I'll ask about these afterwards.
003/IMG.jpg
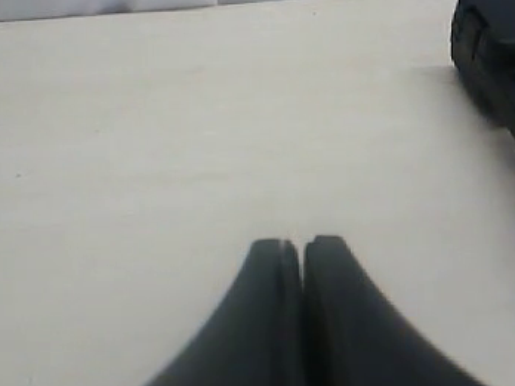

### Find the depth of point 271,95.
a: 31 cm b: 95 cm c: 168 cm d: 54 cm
d

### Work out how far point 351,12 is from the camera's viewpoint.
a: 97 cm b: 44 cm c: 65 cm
c

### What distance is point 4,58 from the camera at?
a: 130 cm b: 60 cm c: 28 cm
b

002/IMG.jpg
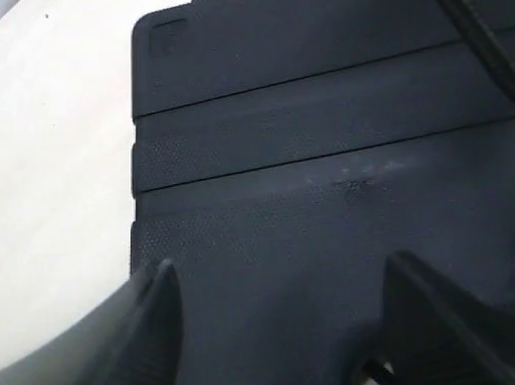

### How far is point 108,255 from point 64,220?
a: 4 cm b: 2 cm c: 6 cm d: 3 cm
a

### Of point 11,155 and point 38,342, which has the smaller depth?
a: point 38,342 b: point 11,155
a

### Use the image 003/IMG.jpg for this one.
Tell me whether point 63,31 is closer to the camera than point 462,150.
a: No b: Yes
a

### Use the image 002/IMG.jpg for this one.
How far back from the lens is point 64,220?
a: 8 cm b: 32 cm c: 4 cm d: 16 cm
b

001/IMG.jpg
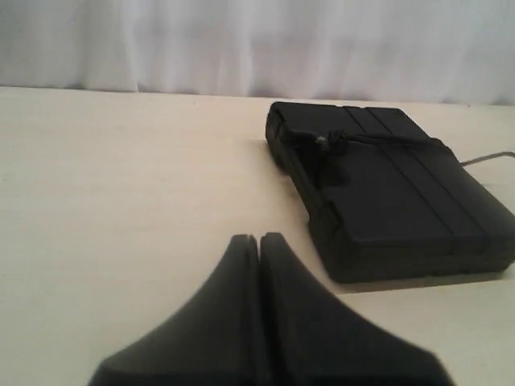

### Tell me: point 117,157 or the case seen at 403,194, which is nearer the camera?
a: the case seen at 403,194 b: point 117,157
a

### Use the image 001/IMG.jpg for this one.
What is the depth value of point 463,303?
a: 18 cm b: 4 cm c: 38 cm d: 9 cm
c

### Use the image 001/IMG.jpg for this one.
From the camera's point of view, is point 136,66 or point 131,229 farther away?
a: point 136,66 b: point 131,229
a

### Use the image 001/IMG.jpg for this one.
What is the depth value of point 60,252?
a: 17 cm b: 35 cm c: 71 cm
b

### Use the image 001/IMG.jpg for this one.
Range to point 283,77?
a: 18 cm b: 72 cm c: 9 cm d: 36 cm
b

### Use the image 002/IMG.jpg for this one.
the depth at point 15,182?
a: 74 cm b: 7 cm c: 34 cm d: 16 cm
c

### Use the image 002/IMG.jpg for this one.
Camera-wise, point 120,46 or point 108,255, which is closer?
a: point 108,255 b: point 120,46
a

